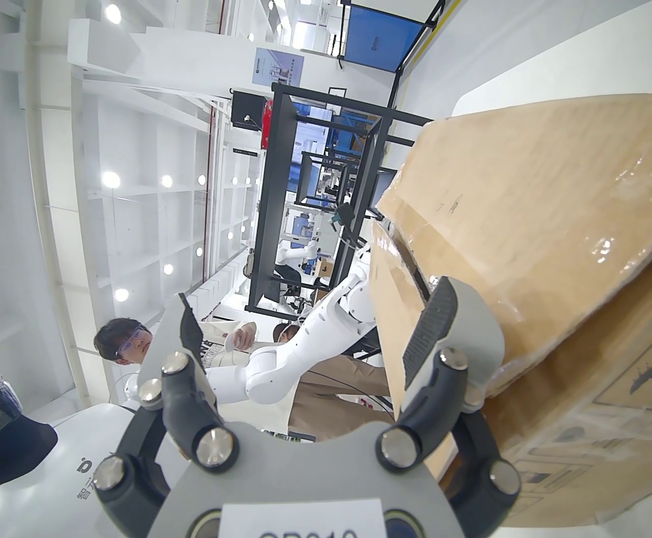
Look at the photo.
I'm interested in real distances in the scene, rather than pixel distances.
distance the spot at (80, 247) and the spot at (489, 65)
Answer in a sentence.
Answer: The spot at (489, 65) lies at a distance from the spot at (80, 247) of about 493.8 cm.
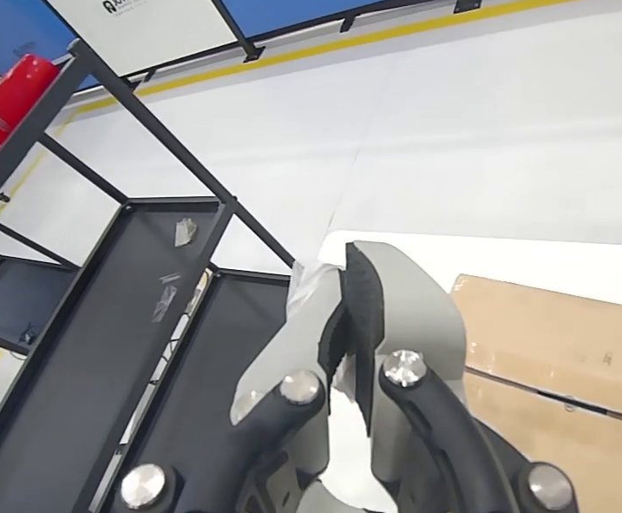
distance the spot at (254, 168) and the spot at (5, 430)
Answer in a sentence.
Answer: The spot at (5, 430) lies at a distance from the spot at (254, 168) of about 157.9 cm.
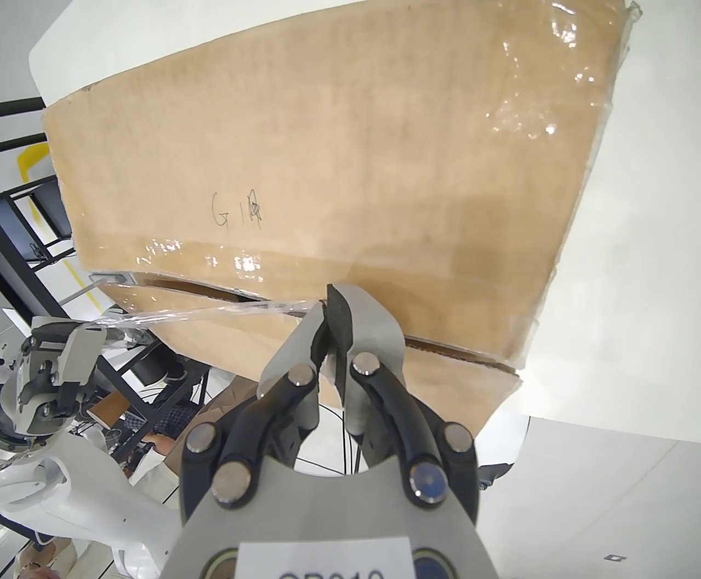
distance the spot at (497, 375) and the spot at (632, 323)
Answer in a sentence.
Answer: The spot at (632, 323) lies at a distance from the spot at (497, 375) of about 25.7 cm.
